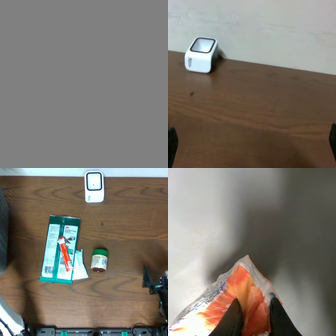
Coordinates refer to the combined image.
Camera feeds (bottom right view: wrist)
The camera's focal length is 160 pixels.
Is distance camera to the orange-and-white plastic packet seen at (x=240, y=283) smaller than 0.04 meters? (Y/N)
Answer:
N
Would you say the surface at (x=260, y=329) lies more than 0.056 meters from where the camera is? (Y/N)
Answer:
Y
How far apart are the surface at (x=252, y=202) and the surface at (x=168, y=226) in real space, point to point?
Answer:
0.077 meters
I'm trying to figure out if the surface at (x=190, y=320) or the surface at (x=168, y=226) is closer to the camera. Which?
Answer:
the surface at (x=190, y=320)
